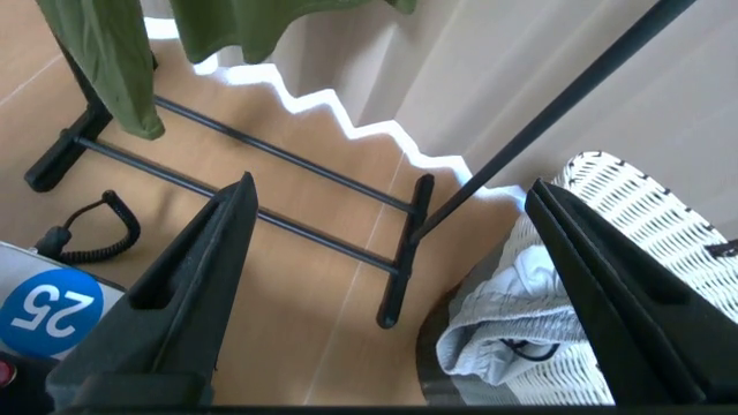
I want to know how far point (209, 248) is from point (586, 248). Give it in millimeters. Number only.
128
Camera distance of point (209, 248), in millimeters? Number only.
124
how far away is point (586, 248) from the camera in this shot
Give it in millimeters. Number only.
128
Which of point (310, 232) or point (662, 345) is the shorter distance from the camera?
point (662, 345)
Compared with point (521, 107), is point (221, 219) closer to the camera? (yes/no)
yes
